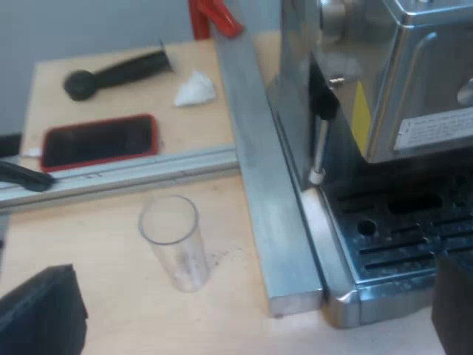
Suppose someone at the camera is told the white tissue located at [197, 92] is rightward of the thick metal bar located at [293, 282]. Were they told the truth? no
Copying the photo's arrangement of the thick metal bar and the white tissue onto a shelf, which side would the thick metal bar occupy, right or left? right
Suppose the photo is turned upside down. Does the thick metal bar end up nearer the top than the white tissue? yes
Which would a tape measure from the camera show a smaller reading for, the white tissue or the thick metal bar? the thick metal bar
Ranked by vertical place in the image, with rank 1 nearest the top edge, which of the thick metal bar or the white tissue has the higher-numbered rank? the thick metal bar
